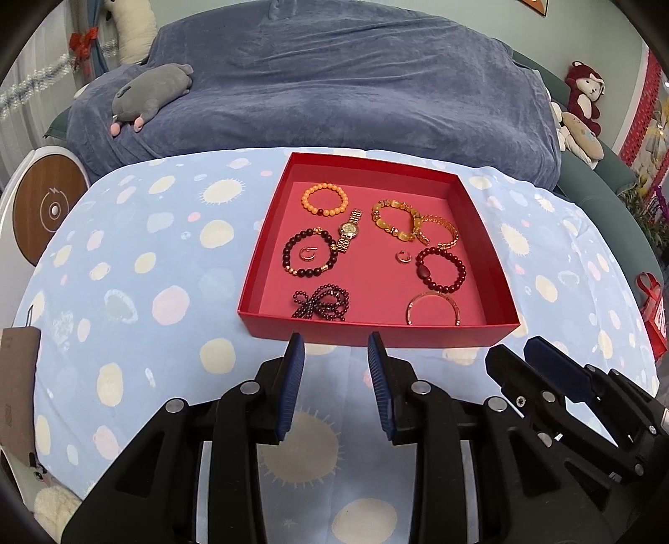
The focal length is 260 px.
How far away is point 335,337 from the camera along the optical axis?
0.21 meters

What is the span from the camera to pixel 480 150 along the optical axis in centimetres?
80.1

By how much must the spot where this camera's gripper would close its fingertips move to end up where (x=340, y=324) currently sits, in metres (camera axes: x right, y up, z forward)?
(0.004, -0.003, 0.057)

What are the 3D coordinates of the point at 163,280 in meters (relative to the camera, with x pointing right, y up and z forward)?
(-0.193, -0.010, 0.244)

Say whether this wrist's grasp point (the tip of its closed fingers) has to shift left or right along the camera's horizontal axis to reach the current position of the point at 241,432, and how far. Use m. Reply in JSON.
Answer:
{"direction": "left", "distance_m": 0.025}

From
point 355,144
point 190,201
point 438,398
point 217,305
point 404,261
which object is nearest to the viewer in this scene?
point 438,398

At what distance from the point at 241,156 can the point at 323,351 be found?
1.226ft

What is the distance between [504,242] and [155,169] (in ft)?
2.06

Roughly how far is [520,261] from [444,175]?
0.17 metres

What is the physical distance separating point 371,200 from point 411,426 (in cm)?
31.4

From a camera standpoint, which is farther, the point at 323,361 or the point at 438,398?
the point at 323,361

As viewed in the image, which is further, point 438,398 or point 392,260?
point 392,260

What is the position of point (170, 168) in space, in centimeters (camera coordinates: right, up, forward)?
(-31.2, 19.7, 38.7)

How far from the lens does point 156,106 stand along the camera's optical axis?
0.68 m

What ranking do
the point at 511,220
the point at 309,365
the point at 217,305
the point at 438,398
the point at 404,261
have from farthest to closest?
the point at 511,220 > the point at 404,261 > the point at 217,305 > the point at 309,365 > the point at 438,398

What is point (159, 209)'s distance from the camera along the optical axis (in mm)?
315

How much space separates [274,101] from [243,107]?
0.11 metres

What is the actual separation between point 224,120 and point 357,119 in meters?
0.45

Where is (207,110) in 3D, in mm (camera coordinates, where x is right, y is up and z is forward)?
(-454, 575, 701)

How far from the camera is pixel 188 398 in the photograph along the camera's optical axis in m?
0.18

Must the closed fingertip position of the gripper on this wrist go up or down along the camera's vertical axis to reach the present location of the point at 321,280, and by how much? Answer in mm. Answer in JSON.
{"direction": "up", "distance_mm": 26}

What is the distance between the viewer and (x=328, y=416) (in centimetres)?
18.3

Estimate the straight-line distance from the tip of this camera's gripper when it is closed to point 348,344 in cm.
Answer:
9.2

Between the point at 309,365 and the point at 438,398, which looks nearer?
the point at 438,398

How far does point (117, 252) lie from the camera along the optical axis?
0.861 ft

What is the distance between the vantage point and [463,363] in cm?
21.4

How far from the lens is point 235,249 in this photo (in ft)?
0.91
